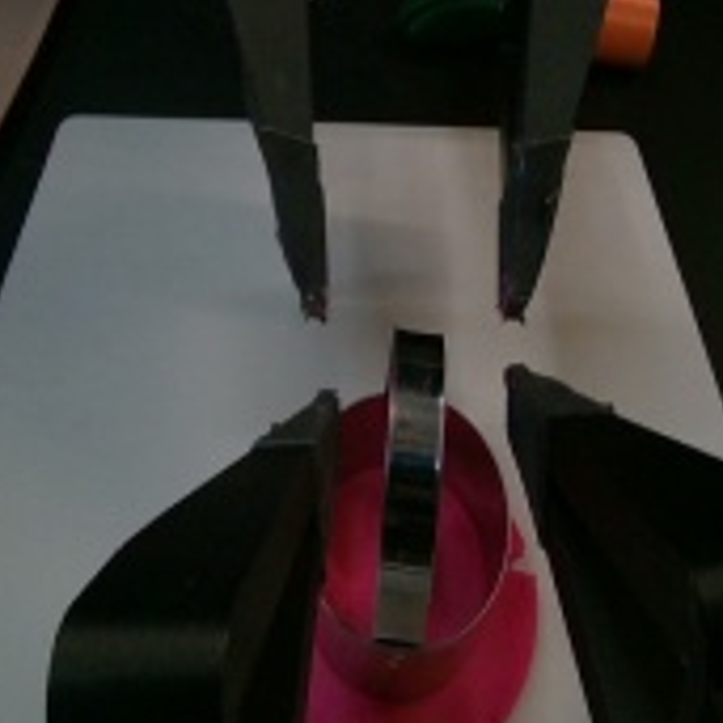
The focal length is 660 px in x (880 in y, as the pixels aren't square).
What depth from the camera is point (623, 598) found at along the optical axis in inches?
4.37

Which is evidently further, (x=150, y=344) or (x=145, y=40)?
(x=145, y=40)

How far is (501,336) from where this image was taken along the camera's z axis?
10.01 inches

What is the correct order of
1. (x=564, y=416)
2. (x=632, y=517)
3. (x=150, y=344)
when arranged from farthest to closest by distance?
(x=150, y=344)
(x=564, y=416)
(x=632, y=517)

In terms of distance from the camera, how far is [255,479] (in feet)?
0.337

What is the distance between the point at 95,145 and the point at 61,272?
2.24 inches

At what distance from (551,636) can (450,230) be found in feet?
0.440

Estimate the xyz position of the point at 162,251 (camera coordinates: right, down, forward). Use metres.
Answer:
(-0.079, -0.033, 0.270)

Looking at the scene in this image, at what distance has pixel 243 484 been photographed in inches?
4.02

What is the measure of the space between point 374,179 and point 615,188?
0.112 m

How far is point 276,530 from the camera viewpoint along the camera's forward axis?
92 mm

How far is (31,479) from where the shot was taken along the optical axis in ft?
0.731

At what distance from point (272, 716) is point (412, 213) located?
0.202 metres

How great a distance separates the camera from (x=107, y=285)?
262mm

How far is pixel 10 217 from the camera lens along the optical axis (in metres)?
0.278

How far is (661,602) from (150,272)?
0.741 ft

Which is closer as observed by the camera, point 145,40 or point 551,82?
point 551,82

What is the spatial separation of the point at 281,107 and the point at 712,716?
0.448 ft

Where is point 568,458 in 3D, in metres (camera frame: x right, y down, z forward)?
(0.034, 0.012, 0.108)

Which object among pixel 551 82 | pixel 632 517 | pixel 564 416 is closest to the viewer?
pixel 632 517

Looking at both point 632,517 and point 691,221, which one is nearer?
point 632,517

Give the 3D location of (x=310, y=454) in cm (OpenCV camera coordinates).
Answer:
(-0.8, 1.2, 11.4)

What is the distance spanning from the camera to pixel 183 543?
0.088 meters
